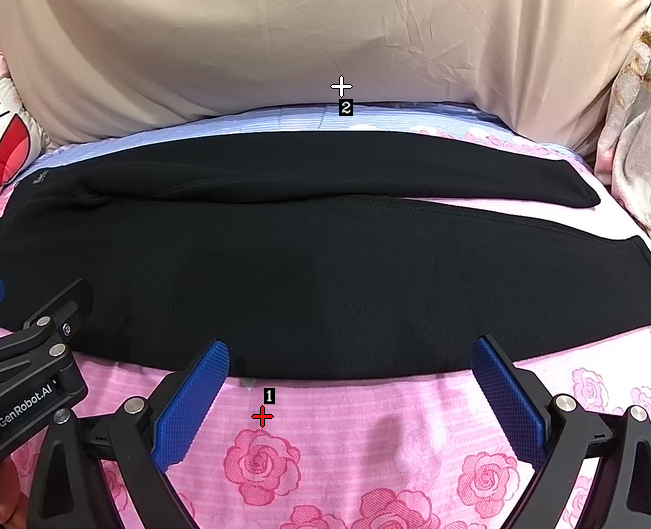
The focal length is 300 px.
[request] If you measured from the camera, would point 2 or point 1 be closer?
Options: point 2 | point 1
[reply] point 1
